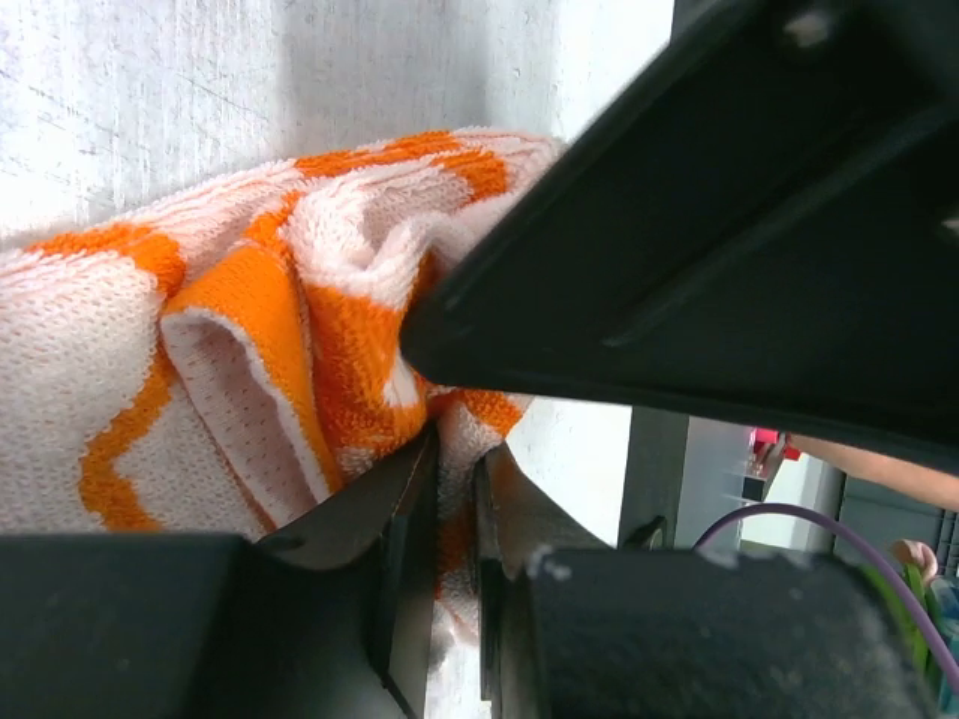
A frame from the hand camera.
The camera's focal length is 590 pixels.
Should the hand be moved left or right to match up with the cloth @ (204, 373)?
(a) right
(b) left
b
